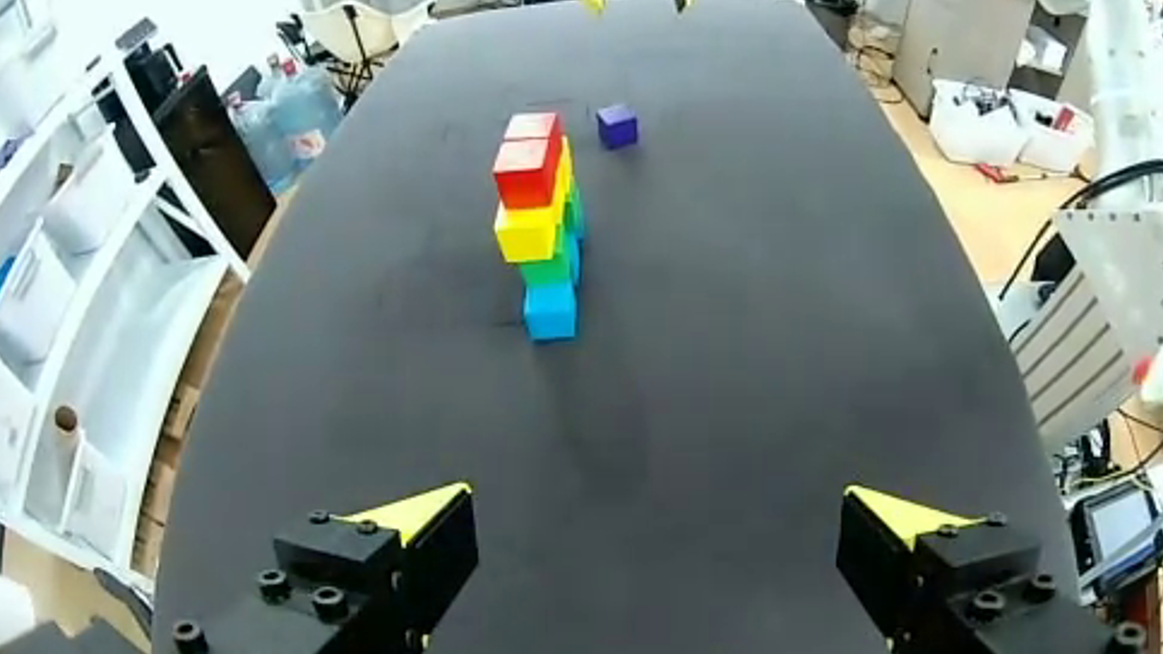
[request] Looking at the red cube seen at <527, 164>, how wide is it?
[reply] 37 millimetres
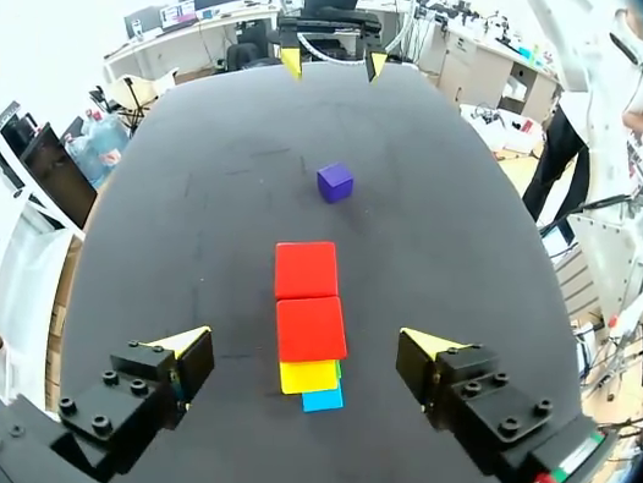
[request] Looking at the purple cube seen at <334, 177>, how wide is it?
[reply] 40 millimetres
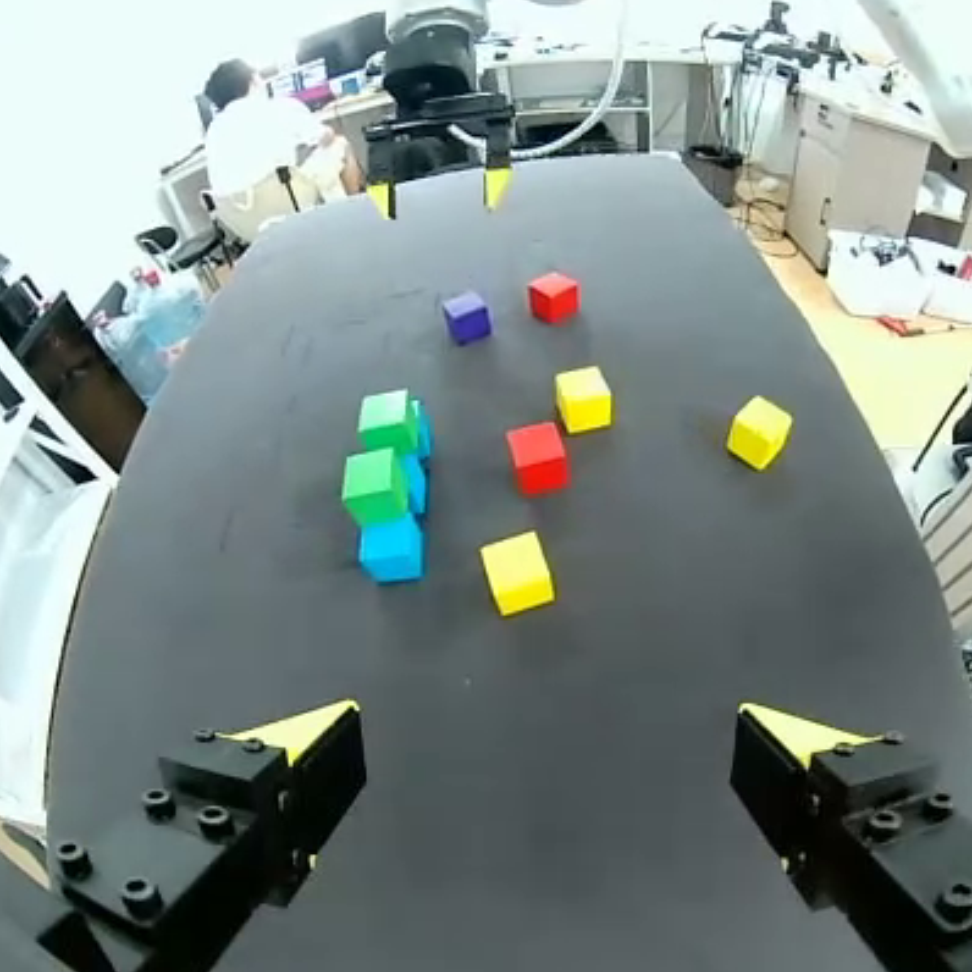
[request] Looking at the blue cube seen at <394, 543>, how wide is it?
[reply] 36 millimetres
